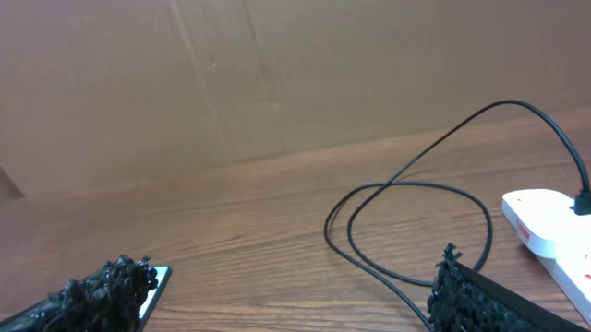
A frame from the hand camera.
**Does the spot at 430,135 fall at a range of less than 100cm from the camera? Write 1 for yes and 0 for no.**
1

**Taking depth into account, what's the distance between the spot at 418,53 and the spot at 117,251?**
63.4cm

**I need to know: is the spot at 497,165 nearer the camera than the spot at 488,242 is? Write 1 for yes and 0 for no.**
0

